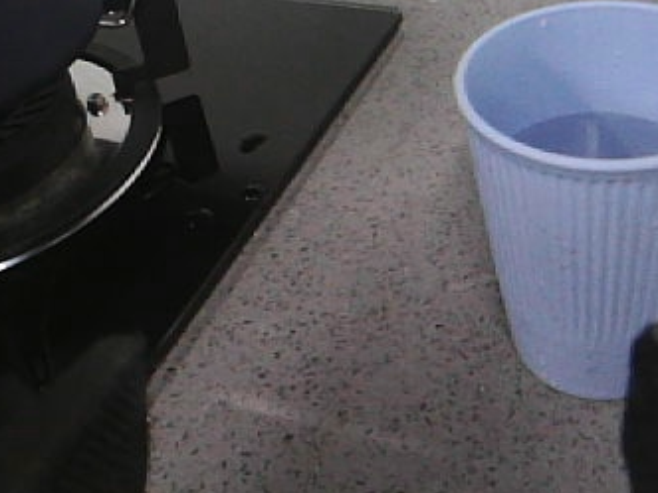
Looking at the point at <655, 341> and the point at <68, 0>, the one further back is the point at <68, 0>.
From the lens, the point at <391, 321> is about 0.350 metres away.
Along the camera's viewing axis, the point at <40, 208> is 0.402 metres out.
